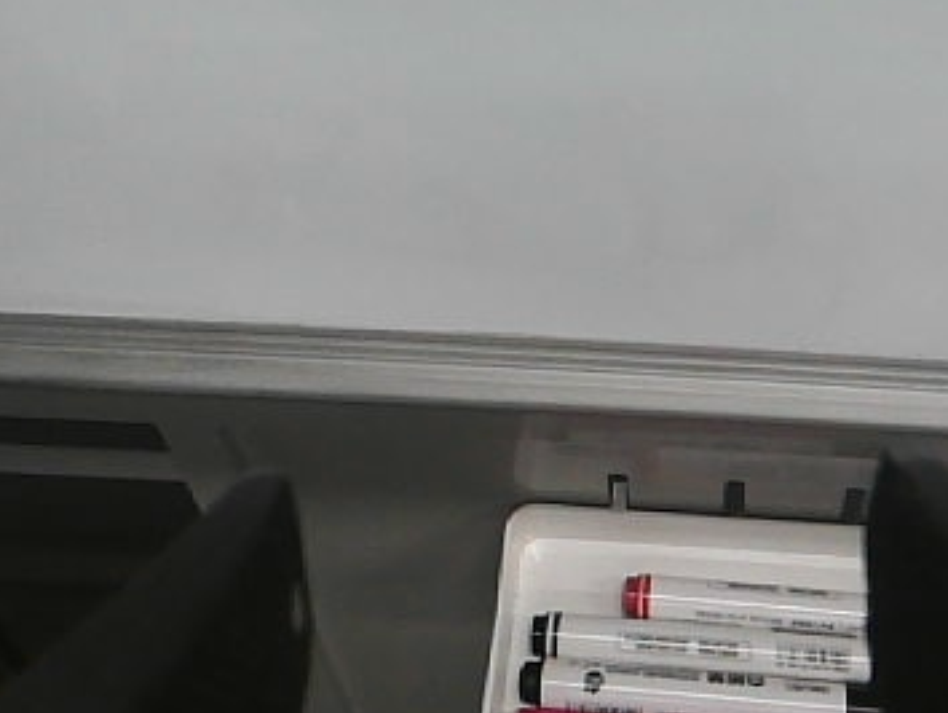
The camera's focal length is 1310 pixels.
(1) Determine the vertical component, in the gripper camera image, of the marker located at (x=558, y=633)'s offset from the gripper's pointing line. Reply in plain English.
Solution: In the gripper's frame, the marker located at (x=558, y=633)'s up/down displacement from the approach line is 21.5 centimetres down.
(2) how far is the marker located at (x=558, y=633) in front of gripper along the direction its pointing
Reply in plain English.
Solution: Along the gripper's pointing direction, the marker located at (x=558, y=633) lies ahead of the fingertips by 25.6 centimetres.
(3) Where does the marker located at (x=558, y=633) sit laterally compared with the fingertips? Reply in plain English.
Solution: The left/right displacement of the marker located at (x=558, y=633) relative to the tool tip is 0.7 centimetres left.
